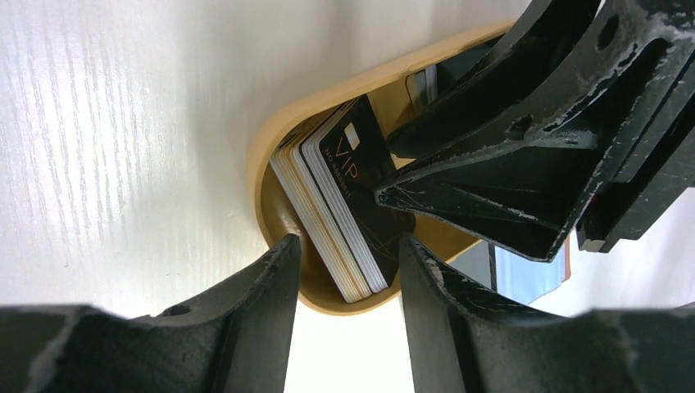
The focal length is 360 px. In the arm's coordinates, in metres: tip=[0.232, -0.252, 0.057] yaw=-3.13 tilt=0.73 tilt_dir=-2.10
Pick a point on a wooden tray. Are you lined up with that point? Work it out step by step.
Wooden tray: pixel (379, 83)
Where the gripper would land if lowered vertically: (340, 235)
Error right in the image ≈ 0.017 m
Error up in the image ≈ 0.064 m
Image right, in the arm's axes = (cos(yaw), sin(yaw)) = (cos(-3.13), sin(-3.13)) = (-1.000, -0.012)
Image up, in the arm's axes = (-sin(yaw), cos(yaw)) = (0.012, -1.000)
Move = error right * image right + error up * image up = 0.017 * (-1.000, -0.012) + 0.064 * (0.012, -1.000) = (-0.016, -0.064) m
Target = tip + move = (0.232, -0.252) + (-0.016, -0.064) = (0.216, -0.316) m
Distance to move = sqrt((-0.016)^2 + (-0.064)^2) = 0.066 m
Lined up (within 0.02 m)? 0.066 >= 0.02, so no
